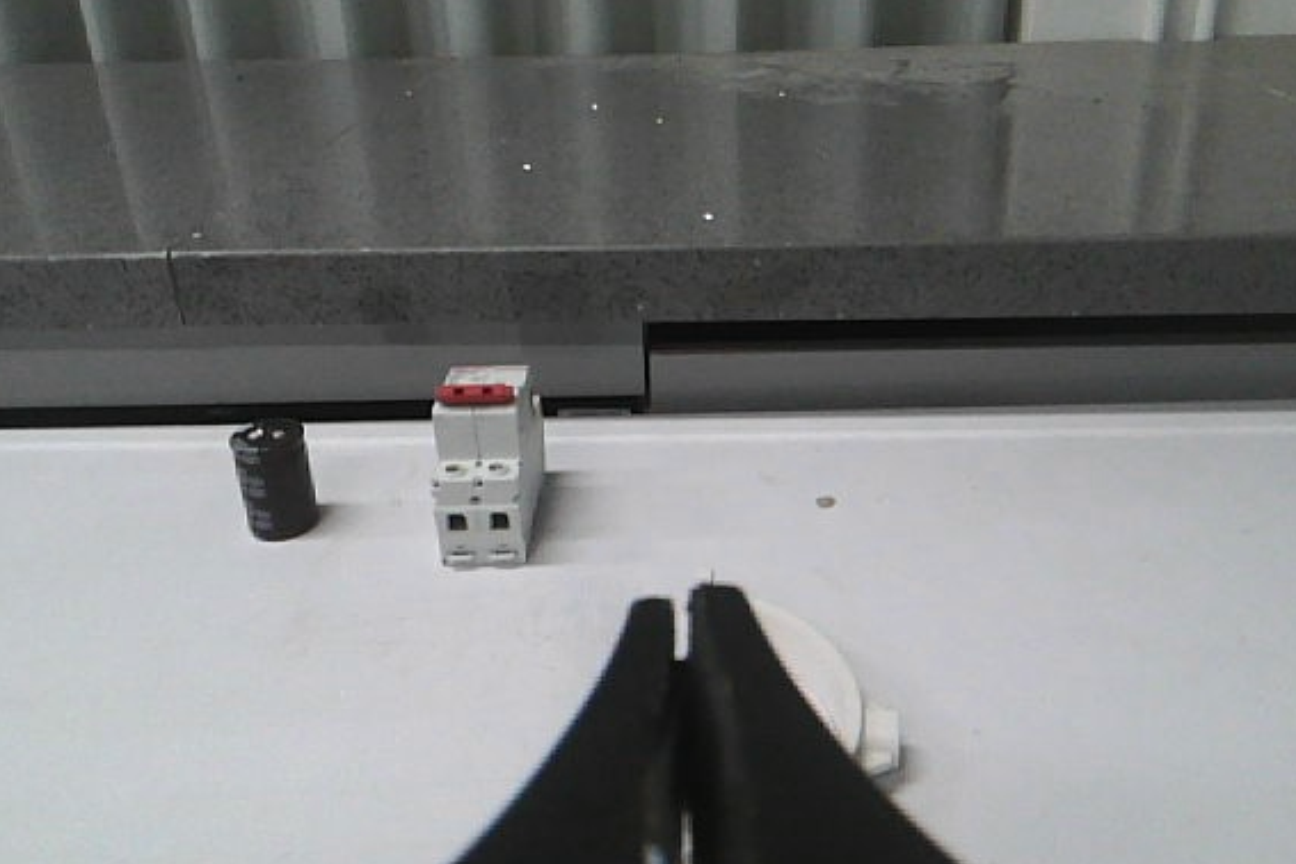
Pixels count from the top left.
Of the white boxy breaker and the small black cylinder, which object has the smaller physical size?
the small black cylinder

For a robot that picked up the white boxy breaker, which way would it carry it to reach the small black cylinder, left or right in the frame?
left

